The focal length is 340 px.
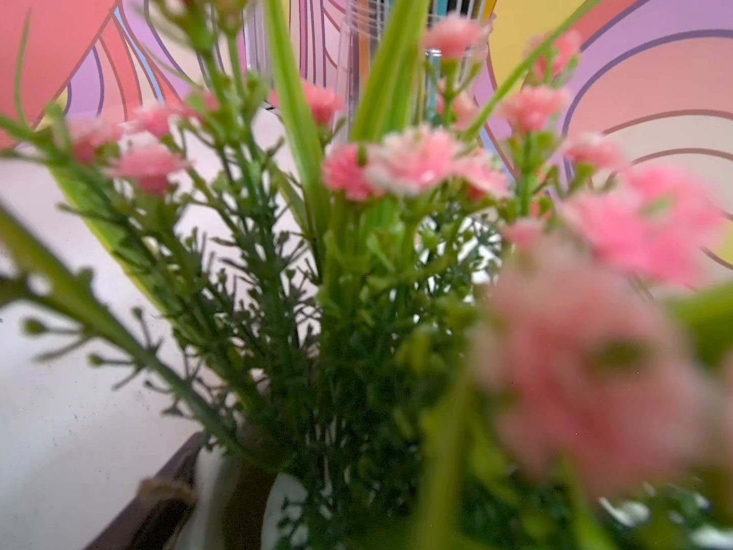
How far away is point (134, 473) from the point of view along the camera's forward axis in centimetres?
14.3

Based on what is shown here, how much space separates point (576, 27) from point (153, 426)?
37.7cm

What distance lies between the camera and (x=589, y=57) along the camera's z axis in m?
0.27

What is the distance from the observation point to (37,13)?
27.7 centimetres

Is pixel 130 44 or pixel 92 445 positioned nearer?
pixel 92 445

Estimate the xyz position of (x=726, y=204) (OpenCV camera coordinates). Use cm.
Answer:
(27.1, -5.0, 26.5)

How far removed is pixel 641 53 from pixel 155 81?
18.38 inches

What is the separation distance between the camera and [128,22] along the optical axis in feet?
1.08

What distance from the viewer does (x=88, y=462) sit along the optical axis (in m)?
0.14

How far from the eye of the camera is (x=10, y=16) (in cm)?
26.6

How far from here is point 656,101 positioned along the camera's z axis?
0.848 feet

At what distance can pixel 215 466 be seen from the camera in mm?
81

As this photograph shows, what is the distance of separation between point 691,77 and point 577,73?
0.232 feet

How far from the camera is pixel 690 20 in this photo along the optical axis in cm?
22.9

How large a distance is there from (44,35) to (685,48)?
51.7 cm

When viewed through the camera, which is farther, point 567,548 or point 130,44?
point 130,44

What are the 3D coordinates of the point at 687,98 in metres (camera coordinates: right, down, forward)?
(0.230, -0.119, 0.248)

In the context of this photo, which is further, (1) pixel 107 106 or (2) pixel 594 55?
(1) pixel 107 106

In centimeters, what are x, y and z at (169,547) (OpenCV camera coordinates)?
(-3.6, 4.6, 6.1)

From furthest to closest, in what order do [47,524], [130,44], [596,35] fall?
1. [130,44]
2. [596,35]
3. [47,524]

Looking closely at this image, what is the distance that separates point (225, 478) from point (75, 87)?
413 mm

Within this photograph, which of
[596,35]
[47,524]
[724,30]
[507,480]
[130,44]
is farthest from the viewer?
[130,44]

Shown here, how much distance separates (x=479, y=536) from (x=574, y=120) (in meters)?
0.33
